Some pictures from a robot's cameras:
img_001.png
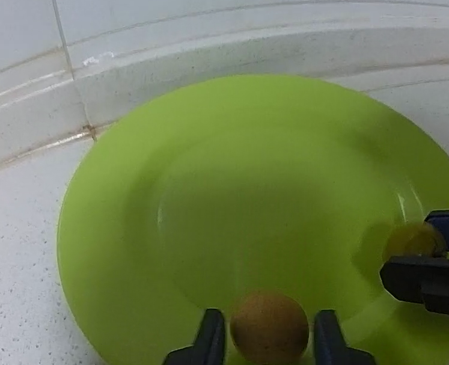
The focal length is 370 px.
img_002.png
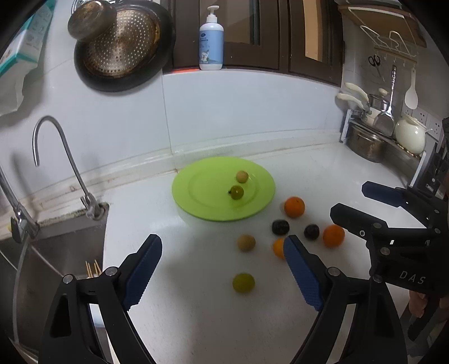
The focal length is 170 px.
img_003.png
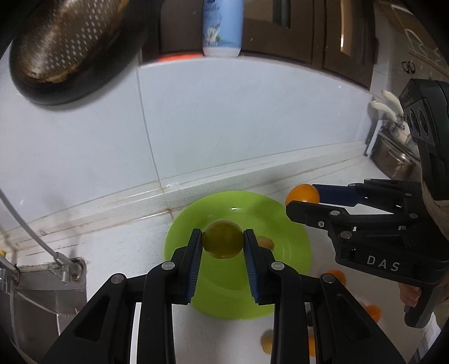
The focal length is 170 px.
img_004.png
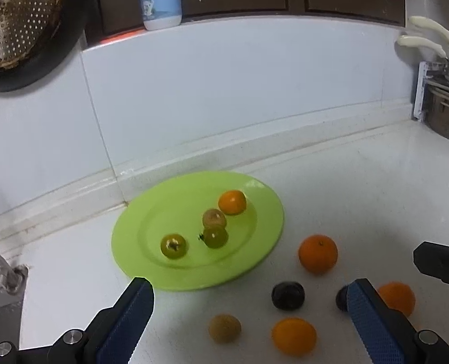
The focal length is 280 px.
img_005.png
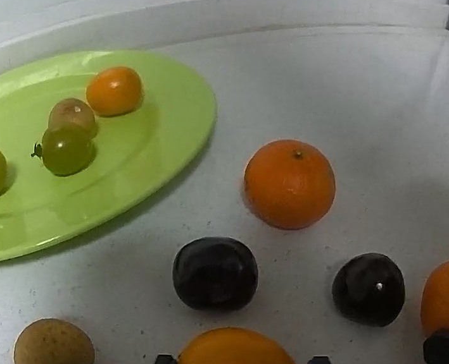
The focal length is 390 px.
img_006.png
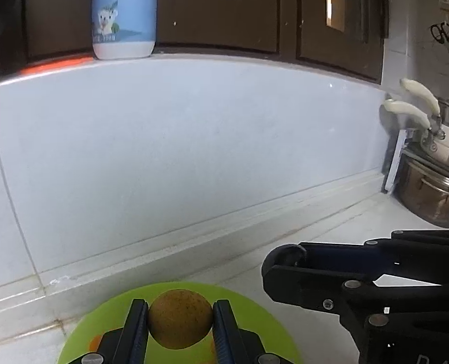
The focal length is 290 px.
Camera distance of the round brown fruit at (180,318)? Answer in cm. 9.6 cm
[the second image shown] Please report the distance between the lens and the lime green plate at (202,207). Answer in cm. 31.5 cm
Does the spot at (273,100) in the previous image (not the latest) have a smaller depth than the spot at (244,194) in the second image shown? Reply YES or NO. YES
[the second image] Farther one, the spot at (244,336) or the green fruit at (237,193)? The green fruit at (237,193)
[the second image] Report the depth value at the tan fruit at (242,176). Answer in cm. 37.4 cm
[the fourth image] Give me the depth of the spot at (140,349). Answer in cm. 21.2 cm
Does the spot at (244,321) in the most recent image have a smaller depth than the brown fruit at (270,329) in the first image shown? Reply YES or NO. NO
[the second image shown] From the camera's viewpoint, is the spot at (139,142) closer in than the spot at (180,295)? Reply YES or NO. NO
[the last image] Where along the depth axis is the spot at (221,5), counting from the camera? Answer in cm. 31.7 cm
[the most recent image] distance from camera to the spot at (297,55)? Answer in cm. 42.1 cm
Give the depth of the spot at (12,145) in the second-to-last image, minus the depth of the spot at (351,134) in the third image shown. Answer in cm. -18.9 cm
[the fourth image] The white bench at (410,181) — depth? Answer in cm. 37.5 cm
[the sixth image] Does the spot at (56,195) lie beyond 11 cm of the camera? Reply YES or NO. YES
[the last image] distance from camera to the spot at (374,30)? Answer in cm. 54.0 cm
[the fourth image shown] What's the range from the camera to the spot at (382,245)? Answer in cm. 27.6 cm
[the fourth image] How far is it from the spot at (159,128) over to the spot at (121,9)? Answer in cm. 21.2 cm
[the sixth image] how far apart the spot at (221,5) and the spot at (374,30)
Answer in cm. 44.8 cm
